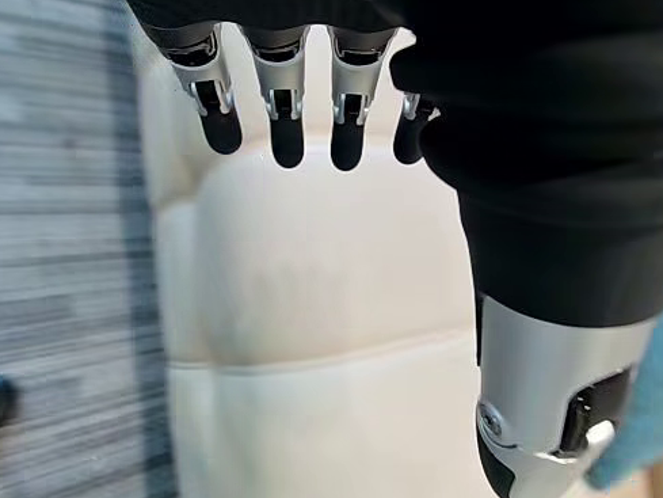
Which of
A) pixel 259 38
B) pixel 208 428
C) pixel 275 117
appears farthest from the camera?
pixel 208 428

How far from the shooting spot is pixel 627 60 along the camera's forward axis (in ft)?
0.15

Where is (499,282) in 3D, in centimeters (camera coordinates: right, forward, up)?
(2.7, 7.1, -0.6)

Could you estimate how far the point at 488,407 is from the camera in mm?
84

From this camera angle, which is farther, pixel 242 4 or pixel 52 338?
pixel 52 338

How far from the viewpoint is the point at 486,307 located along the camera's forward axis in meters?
0.08

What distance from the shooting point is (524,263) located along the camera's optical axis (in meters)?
0.07

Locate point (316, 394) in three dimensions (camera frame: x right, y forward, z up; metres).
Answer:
(-0.011, 0.313, -0.107)

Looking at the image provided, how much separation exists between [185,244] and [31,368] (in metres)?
0.25

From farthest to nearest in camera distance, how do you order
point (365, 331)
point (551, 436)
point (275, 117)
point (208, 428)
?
point (208, 428) → point (365, 331) → point (275, 117) → point (551, 436)

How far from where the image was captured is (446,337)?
341 millimetres

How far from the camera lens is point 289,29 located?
3.64 inches

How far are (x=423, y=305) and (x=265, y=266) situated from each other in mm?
129

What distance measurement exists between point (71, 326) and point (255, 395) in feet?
1.10

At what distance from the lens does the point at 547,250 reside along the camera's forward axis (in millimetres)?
62

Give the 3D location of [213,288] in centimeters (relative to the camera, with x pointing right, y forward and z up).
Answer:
(-11.0, 39.3, -3.7)

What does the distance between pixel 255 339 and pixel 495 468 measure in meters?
0.27

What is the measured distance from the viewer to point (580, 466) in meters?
0.08

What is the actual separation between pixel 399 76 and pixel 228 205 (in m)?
0.31

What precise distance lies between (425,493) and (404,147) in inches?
10.43

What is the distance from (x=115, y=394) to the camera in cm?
55.2

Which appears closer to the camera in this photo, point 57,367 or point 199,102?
point 199,102

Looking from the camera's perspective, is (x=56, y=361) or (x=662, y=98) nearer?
(x=662, y=98)
